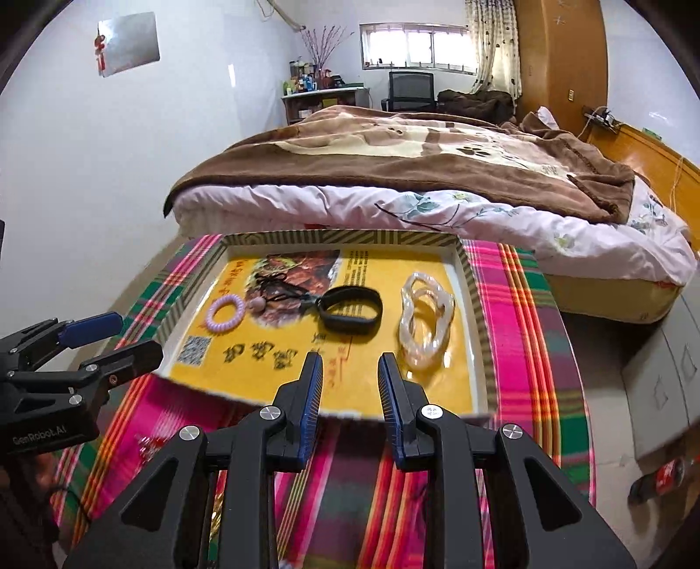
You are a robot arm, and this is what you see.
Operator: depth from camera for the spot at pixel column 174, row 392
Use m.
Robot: 0.224 m.
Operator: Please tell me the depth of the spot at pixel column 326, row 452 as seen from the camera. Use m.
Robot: Its depth is about 0.184 m.
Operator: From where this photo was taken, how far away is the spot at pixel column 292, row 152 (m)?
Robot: Maybe 0.822 m.
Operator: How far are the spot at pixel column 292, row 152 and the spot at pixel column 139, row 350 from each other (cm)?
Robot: It comes to 88.1 cm.
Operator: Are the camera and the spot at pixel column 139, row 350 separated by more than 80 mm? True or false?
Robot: True
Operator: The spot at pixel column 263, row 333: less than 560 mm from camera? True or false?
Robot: True
